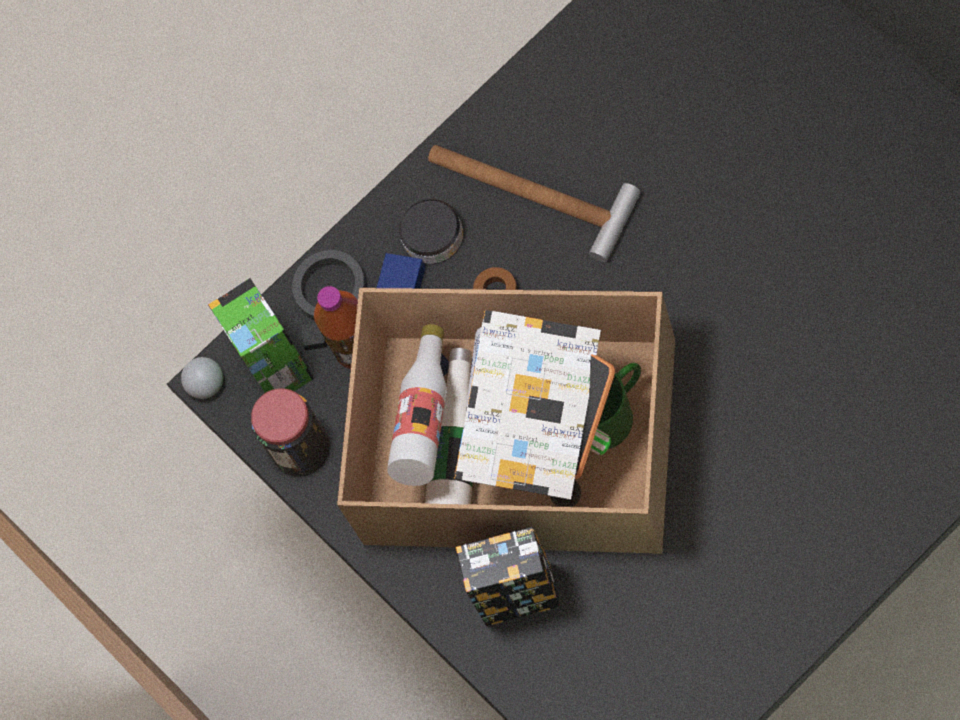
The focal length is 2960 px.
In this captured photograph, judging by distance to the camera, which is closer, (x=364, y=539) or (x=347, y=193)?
(x=364, y=539)

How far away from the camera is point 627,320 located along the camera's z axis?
3914mm

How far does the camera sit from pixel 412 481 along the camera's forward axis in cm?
383.3

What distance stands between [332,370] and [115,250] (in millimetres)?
1185

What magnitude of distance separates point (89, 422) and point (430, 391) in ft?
4.29

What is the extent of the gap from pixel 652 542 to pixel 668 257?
0.42 metres

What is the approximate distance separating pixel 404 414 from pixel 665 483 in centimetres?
35.9

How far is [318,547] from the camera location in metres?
4.88

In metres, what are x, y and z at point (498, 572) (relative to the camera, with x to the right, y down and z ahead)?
(0.023, 0.268, 3.737)

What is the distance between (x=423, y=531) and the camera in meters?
3.87

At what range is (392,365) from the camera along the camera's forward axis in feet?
13.23

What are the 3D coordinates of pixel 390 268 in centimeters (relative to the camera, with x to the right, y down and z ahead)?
(-12.2, -12.5, 405.4)

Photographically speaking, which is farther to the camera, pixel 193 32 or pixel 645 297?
pixel 193 32

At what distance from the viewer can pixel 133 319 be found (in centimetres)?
508.0

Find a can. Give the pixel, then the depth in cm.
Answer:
[431, 231], 405.9 cm

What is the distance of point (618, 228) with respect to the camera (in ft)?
13.22

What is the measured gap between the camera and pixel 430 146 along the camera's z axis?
13.600 feet

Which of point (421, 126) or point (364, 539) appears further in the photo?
point (421, 126)
